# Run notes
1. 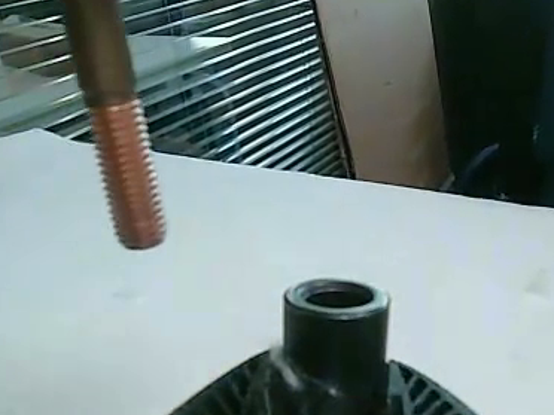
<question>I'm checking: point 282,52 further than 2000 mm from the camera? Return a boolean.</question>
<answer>False</answer>
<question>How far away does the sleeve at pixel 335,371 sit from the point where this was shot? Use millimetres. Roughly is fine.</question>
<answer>Approximately 124 mm.</answer>
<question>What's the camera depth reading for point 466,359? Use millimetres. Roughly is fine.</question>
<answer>Approximately 311 mm.</answer>
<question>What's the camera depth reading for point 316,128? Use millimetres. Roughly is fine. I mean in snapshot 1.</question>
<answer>Approximately 1132 mm.</answer>
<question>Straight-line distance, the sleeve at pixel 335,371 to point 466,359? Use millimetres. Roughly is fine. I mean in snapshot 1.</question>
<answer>Approximately 207 mm.</answer>
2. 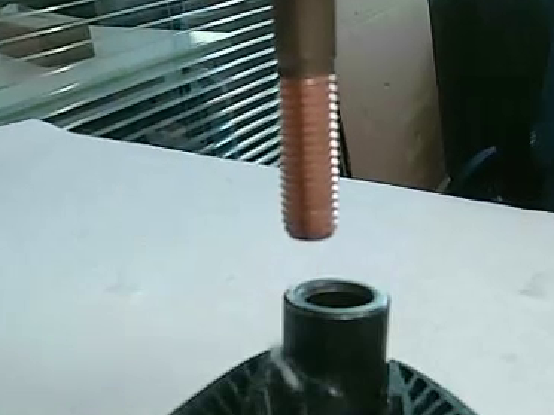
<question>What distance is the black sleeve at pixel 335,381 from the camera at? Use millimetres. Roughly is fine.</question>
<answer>Approximately 126 mm.</answer>
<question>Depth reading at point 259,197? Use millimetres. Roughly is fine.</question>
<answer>Approximately 514 mm.</answer>
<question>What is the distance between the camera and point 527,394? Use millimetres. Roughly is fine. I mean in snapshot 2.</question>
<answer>Approximately 284 mm.</answer>
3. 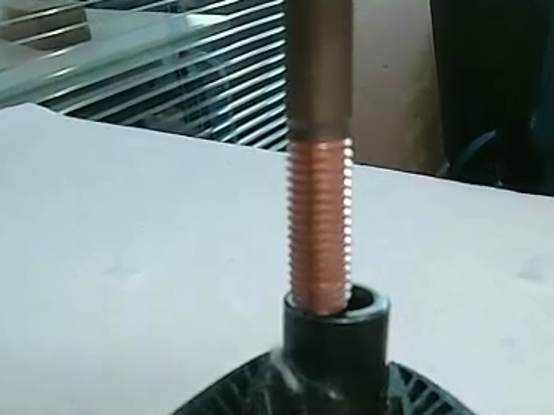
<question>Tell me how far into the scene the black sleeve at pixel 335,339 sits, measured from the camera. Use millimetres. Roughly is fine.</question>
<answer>Approximately 118 mm.</answer>
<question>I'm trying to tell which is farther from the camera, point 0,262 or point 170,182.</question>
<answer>Point 170,182.</answer>
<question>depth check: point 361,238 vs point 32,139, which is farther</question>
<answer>Point 32,139.</answer>
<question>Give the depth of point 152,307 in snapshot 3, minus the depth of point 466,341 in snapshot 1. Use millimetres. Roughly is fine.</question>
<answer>55 mm.</answer>
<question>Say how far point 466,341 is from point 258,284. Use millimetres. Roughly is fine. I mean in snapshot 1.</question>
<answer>Approximately 135 mm.</answer>
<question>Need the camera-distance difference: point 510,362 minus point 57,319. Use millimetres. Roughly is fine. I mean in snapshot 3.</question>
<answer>Approximately -84 mm.</answer>
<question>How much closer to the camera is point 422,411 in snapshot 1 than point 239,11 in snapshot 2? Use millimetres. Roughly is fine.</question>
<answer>947 mm.</answer>
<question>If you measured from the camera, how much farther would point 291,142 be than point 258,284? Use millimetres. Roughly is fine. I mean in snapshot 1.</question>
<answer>Approximately 700 mm.</answer>
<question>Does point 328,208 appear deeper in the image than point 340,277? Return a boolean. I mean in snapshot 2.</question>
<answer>False</answer>
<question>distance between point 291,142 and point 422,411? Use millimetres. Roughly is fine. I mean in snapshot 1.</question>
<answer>Approximately 999 mm.</answer>
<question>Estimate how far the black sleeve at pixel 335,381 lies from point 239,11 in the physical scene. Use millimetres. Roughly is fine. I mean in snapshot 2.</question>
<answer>Approximately 995 mm.</answer>
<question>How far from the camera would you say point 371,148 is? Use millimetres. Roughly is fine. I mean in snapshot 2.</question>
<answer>Approximately 1176 mm.</answer>
